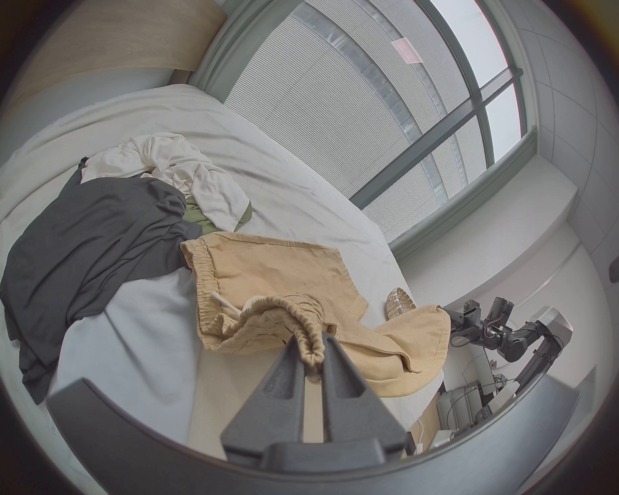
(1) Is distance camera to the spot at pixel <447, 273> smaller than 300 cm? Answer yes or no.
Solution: Yes.
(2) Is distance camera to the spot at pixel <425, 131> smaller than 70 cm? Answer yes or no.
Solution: No.
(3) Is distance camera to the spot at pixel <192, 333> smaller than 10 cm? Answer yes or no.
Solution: No.
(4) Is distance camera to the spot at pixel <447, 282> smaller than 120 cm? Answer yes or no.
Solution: No.
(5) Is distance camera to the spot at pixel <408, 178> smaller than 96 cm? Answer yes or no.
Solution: No.
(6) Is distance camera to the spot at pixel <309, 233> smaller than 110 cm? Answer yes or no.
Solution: Yes.
